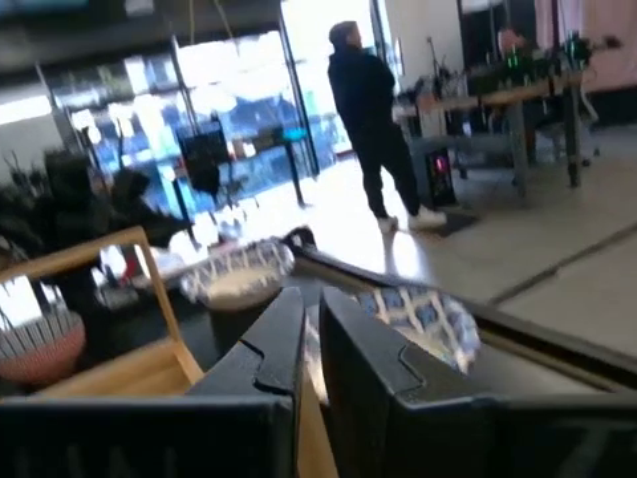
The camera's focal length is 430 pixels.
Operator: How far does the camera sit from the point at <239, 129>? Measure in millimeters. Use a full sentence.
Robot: The point at <239, 129> lies at roughly 4256 millimeters from the camera.
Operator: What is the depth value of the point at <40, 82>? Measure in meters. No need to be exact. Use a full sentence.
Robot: Looking through the camera, the point at <40, 82> is about 3.64 meters away.
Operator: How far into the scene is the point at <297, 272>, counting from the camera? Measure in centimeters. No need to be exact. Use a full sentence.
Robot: The depth of the point at <297, 272> is 65 centimeters.
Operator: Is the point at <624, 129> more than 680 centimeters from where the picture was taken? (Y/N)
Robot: N.
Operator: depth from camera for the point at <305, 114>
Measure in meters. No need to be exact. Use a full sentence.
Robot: Measured from the camera, the point at <305, 114> is 4.43 meters away.
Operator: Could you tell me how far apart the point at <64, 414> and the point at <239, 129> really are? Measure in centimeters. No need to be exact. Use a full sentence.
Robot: The Euclidean distance from the point at <64, 414> to the point at <239, 129> measures 443 centimeters.
